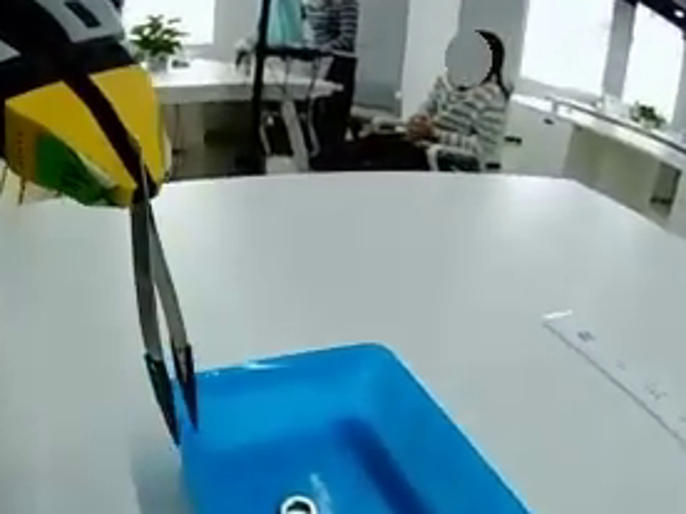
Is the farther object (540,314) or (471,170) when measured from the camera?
(471,170)

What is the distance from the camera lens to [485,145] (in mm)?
2212

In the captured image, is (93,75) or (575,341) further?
(575,341)

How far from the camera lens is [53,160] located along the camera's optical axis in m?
0.13

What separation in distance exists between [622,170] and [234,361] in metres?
3.37

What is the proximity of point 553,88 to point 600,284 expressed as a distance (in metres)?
4.92

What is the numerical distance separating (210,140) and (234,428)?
272.4 cm

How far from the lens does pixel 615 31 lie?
15.890ft

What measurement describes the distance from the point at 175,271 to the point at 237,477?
0.25 m

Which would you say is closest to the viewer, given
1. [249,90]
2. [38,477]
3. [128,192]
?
[128,192]

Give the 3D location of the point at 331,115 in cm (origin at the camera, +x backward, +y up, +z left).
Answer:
(-240.5, 66.7, 4.2)

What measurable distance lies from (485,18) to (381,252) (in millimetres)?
4086

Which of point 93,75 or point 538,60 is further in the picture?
point 538,60

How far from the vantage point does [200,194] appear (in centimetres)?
66.6

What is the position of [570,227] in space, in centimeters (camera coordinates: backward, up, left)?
(-75.6, 5.9, -34.6)

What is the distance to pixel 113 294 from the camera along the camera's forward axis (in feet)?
1.35

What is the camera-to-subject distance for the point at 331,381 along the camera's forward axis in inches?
11.17

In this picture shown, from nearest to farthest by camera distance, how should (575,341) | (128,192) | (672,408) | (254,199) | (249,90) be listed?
(128,192) → (672,408) → (575,341) → (254,199) → (249,90)

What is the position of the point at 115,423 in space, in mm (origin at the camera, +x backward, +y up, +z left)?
(-274, -93, 132)

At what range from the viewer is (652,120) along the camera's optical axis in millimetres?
4616

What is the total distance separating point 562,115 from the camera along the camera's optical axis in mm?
2922

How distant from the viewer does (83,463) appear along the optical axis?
9.53 inches

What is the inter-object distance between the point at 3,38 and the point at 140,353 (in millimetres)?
245
